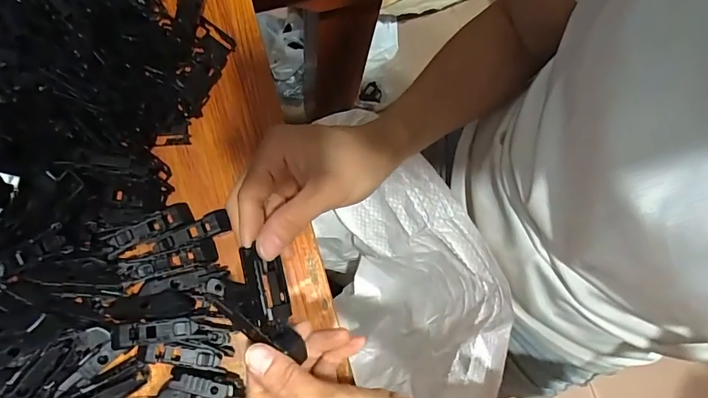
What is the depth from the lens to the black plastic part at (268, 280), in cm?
26.0
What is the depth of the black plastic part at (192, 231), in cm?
34.6
